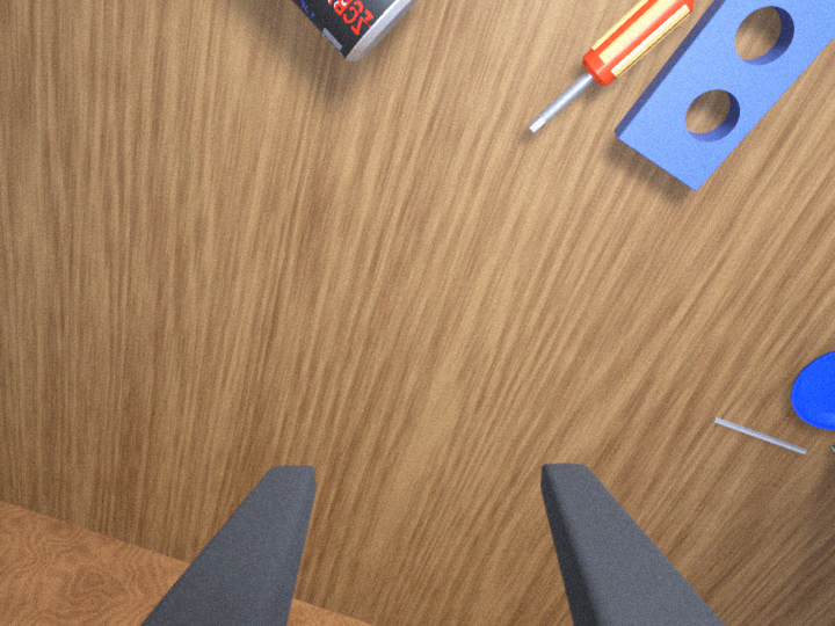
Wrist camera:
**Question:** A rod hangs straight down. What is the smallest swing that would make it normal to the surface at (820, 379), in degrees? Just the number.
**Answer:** 0

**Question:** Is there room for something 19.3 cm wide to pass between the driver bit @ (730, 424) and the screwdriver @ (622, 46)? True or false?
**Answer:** True

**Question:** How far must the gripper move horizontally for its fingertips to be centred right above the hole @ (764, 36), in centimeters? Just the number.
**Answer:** 14.7

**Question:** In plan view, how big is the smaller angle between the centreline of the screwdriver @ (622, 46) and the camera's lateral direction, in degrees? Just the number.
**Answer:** 46

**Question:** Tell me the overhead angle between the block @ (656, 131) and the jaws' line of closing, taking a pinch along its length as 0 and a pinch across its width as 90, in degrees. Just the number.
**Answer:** 58

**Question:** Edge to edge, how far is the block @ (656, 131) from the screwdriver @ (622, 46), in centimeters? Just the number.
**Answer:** 0.9

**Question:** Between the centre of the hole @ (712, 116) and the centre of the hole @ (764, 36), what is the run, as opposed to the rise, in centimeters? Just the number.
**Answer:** 4.8

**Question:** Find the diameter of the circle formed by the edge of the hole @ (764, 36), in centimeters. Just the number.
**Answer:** 3.1

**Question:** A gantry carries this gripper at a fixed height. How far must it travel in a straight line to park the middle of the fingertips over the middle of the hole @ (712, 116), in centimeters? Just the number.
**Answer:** 12.8

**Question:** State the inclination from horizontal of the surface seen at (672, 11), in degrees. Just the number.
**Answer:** 7

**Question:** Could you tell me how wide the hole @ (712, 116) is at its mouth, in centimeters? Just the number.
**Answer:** 3.1

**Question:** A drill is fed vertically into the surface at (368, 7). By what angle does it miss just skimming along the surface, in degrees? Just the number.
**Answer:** 84

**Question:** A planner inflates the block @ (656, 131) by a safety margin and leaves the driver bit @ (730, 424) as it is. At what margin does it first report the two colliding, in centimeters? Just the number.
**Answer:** 19.9

